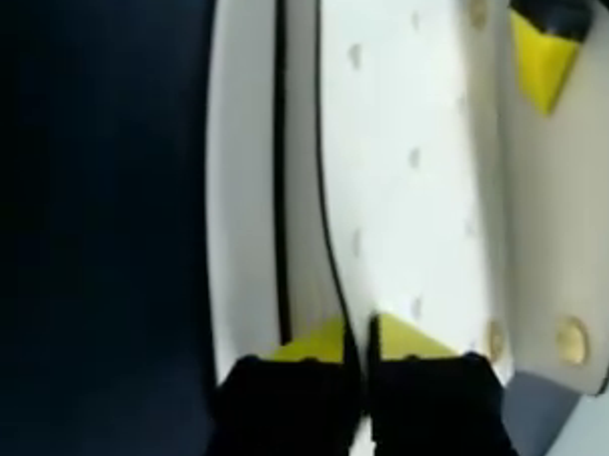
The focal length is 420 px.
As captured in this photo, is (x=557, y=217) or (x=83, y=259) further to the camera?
(x=557, y=217)

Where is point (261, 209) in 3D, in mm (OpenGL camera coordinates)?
(-15, 6, -146)

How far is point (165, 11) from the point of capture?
0.12 meters

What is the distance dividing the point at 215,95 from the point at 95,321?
3.20 inches

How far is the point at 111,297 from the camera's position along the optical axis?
116 mm

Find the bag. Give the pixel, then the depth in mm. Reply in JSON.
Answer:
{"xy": [399, 101], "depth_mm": 132}

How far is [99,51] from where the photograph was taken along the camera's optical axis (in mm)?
109

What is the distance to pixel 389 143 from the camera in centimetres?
12.7

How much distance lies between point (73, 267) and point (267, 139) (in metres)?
0.08

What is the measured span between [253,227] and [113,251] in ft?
0.16

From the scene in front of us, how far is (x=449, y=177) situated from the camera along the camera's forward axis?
0.496 ft

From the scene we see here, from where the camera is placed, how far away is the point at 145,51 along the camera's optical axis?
0.389 feet

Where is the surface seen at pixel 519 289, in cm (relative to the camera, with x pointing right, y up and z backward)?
(9.8, -3.1, -17.8)

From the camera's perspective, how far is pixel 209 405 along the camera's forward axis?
5.41 inches

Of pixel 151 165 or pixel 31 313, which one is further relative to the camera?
pixel 151 165

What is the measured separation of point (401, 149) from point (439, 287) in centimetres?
5.1

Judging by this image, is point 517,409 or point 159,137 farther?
point 517,409

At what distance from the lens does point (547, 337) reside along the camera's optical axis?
0.16 metres
